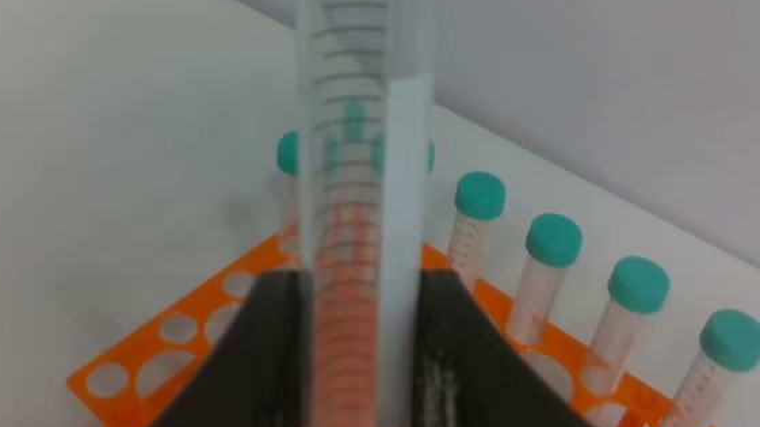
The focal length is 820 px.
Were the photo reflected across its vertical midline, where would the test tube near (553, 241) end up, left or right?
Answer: left
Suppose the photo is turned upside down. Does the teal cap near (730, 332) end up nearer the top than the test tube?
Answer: yes
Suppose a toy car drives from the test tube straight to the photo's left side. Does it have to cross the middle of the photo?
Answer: yes
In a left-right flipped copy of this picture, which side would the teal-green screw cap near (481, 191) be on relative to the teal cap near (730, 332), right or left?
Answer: right
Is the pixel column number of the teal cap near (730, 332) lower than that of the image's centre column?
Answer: no
